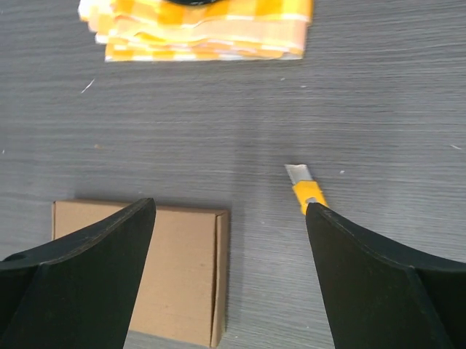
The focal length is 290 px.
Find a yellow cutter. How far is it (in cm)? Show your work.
Location: (306, 189)
Endpoints: (293, 190), (316, 182)
Span in pixels = sqrt((316 - 293)^2 + (190 - 182)^2) = 24 px
True span: about 2.3 cm
Depth = focal length * true span / span in pixels = 290 * 2.3 / 24 = 27.8 cm
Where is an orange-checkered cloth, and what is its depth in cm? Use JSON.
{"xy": [138, 29], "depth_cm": 29.1}
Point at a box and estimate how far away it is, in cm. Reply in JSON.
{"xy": [180, 302], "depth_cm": 28.0}
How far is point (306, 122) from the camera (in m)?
0.278
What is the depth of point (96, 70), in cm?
34.2
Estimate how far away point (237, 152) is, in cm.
29.7
